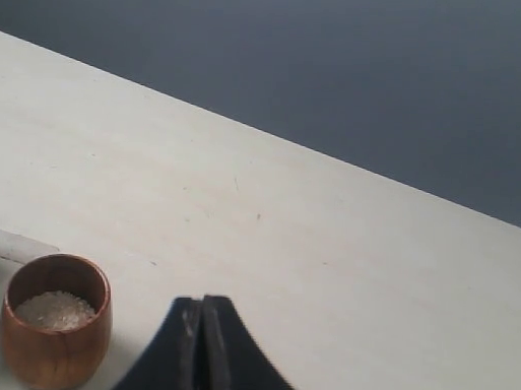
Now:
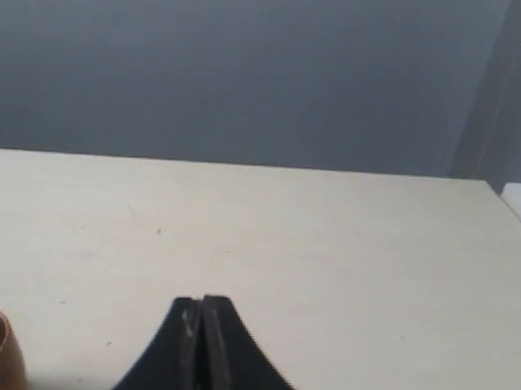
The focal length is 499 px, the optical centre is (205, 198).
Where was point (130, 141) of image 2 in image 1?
[244, 95]
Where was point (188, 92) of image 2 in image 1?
[320, 63]
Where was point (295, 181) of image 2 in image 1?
[411, 199]
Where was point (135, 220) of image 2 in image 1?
[237, 195]
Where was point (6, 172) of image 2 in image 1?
[125, 104]
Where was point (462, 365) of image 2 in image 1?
out of view
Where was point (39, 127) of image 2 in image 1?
[160, 56]
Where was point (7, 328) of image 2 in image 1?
[107, 293]
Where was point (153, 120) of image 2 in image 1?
[275, 81]
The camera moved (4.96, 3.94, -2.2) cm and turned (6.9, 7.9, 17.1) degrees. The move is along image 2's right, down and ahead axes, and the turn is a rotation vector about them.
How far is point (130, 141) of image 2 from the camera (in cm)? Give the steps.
Match in image 1: (244, 95)
Lens distortion: small
Corrected for the turn = (244, 95) rotated by (-6.9, -7.9, -17.1) degrees = (153, 159)
Shift in x = 153 - 130 = 23 px
Pixels from centre = 153 - 205 = -52 px
Depth = (focal length · move right - pixels from centre · move ahead) / shift = (499 · 4.96 - (-52) · (-2.2)) / 23 = (2475.04 - 114.4) / 23 = 2360.64 / 23 = 102.6 cm
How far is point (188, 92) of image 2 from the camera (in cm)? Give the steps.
Match in image 1: (320, 63)
Lens distortion: small
Corrected for the turn = (320, 63) rotated by (-6.9, -7.9, -17.1) degrees = (214, 110)
Shift in x = 214 - 188 = 26 px
Pixels from centre = 214 - 205 = 9 px
Depth = (focal length · move right - pixels from centre · move ahead) / shift = (499 · 4.96 - 9 · (-2.2)) / 26 = (2475.04 - (-19.8)) / 26 = 2494.84 / 26 = 96.0 cm
